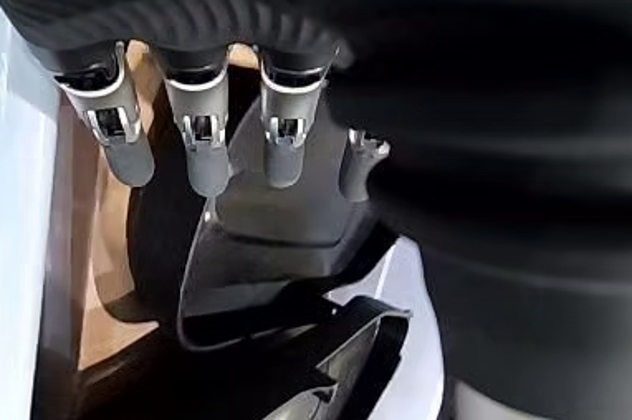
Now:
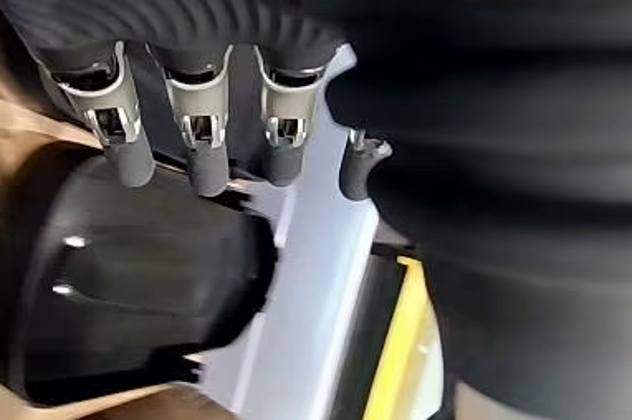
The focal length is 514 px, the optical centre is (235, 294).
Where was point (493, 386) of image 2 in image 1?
on the gripper
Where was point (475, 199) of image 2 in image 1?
on the gripper
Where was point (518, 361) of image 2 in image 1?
on the gripper
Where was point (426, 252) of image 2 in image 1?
on the gripper
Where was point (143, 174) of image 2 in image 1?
on the gripper
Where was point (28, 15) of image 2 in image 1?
on the gripper
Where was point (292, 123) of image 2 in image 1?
on the gripper
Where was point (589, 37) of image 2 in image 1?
on the gripper
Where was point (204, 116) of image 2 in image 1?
on the gripper
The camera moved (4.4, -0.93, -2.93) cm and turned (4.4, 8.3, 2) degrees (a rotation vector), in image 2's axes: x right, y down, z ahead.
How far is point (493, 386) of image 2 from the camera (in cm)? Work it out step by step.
In image 1: it moves with the camera, so can't triangulate
Depth by eye ≈ 7.6 cm
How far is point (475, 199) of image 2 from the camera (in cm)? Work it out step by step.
In image 1: it moves with the camera, so can't triangulate
Depth by eye ≈ 6.4 cm
